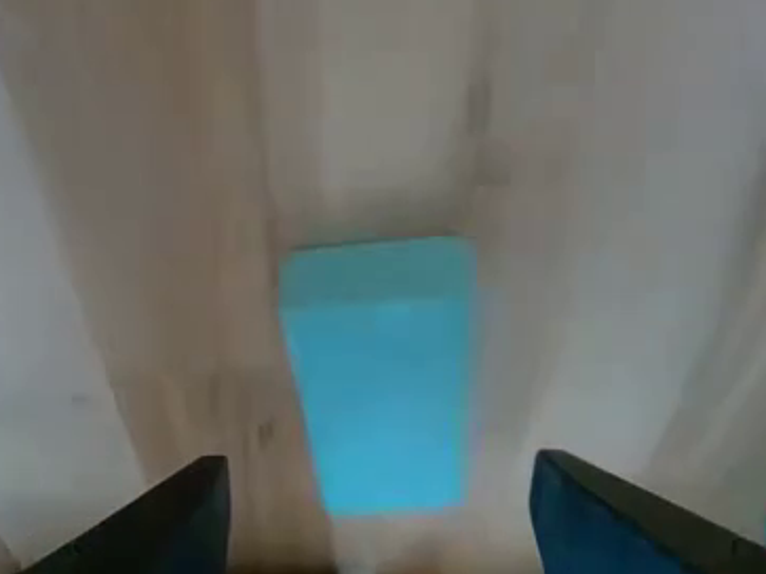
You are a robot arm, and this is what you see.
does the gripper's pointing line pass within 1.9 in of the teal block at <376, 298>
yes
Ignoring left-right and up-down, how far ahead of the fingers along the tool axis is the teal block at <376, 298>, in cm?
1.3 cm more.
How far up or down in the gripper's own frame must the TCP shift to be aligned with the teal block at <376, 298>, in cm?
Go 2.7 cm up.
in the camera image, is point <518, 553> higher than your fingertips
No.
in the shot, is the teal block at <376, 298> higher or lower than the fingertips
The teal block at <376, 298> is higher in the shot.
